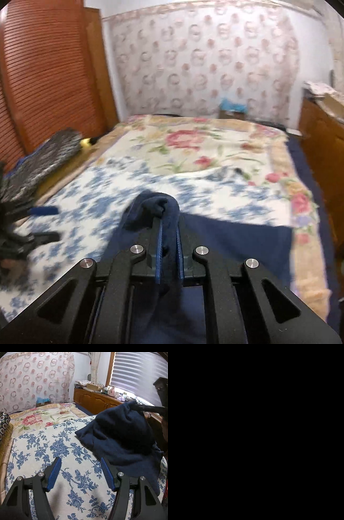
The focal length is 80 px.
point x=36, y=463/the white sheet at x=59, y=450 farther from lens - the white sheet at x=59, y=450
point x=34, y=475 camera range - 133mm
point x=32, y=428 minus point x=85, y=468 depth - 488mm
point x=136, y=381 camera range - 1064mm
